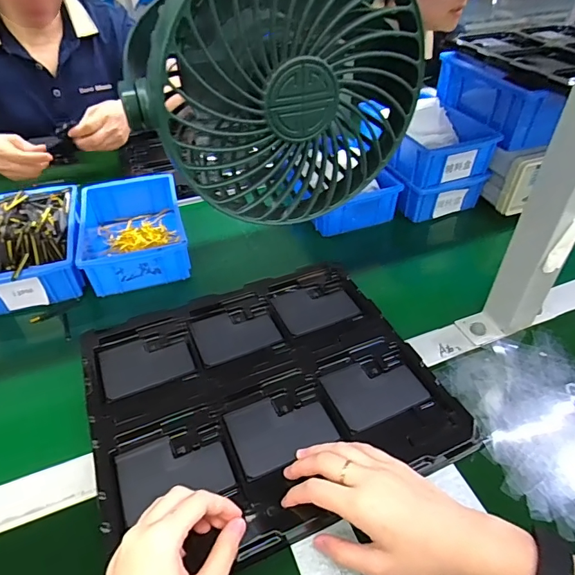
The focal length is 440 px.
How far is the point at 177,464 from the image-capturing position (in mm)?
384

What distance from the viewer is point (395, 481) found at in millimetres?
333

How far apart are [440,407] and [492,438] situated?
2.30 inches

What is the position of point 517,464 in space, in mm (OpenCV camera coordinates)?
(212, 163, 402)

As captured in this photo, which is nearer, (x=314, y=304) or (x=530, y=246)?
(x=530, y=246)

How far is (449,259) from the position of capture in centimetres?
72.8

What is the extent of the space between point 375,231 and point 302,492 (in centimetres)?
47.8

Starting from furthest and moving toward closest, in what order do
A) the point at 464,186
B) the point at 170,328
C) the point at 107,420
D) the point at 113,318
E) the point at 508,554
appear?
the point at 464,186 → the point at 113,318 → the point at 170,328 → the point at 107,420 → the point at 508,554

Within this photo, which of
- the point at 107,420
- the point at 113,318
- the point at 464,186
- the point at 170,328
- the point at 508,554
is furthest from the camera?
the point at 464,186

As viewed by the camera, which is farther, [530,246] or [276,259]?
[276,259]

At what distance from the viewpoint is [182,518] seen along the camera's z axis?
30.2 cm

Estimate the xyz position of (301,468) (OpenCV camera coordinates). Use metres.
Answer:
(0.012, 0.150, 0.360)

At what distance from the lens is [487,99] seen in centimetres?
66.8

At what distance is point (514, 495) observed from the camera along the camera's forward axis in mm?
383

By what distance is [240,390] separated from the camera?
0.435m

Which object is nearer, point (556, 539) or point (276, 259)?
point (556, 539)

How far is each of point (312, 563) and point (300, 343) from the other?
0.209 metres

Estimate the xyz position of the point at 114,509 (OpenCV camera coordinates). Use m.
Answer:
(-0.140, 0.180, 0.352)

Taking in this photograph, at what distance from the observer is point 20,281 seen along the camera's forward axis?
1.756 feet

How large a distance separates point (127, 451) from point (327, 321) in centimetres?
24.8

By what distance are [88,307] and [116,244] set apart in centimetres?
11.1

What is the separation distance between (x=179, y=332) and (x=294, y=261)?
281 mm

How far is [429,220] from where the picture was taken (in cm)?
71.4
